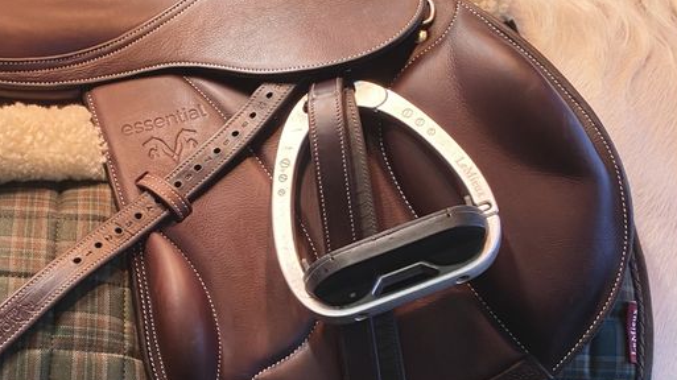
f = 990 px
In this image, the depth of the saddle seat is roughly 74.8 centimeters.
Looking through the camera, the spot at (566, 325) is about 69.7 centimeters away.
From the lens, the spot at (314, 25) is about 71.4 centimeters away.
The spot at (129, 0) has a depth from the camera of 75.5 centimeters.
Along the camera's viewing axis, the spot at (296, 319) is 69.7 centimeters out.
The camera sees the silver stirrup iron at a depth of 63.1 centimeters.
Measured from the camera, the cream fleece lining is 72.5 centimeters away.
